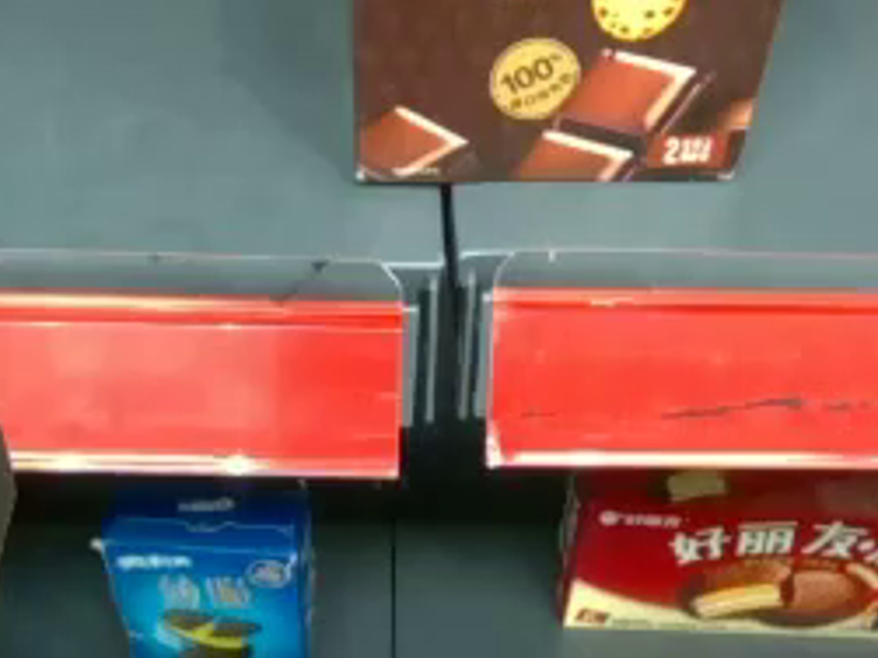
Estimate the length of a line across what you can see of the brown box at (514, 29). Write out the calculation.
True size ≈ 8.7 cm
Edges: (355, 29), (774, 29)
Size in the image = 774 − 355 = 419 px
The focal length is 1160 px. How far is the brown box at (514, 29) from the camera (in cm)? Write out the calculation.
Depth = focal length × true size ÷ size in the image = 1160 × 8.7 ÷ 419 = 24.1 cm
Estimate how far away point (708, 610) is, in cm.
64.6
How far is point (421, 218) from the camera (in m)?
0.266
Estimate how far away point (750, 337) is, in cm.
25.3
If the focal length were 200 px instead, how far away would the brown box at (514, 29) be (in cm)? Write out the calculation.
Depth = focal length × true size ÷ size in the image = 200 × 8.7 ÷ 419 = 4.2 cm
